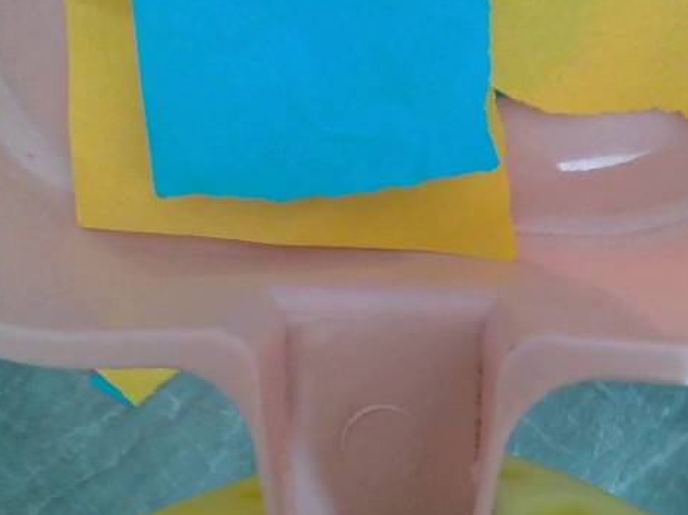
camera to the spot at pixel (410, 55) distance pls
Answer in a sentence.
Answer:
From the lens, the spot at pixel (410, 55) is about 6.7 cm away.
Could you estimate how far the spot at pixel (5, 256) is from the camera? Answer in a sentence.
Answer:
The depth of the spot at pixel (5, 256) is 7.2 cm.
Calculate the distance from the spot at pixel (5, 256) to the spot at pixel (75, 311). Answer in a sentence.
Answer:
The real-world distance between the spot at pixel (5, 256) and the spot at pixel (75, 311) is approximately 1.5 cm.
